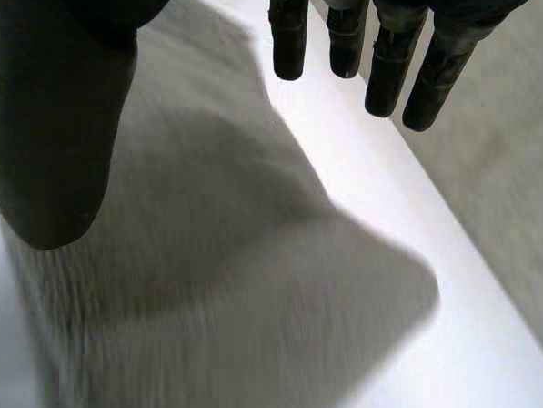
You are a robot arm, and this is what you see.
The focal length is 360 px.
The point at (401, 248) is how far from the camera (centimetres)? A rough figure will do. Depth: 45 cm.
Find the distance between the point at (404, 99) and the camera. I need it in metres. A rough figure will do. Around 0.63 m.
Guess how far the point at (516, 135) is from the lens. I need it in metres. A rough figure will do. Close to 0.52 m.
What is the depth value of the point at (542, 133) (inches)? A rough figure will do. Maybe 20 in.
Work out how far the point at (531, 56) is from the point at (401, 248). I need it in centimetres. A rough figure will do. Close to 34 cm.
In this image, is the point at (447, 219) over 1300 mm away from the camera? Nope
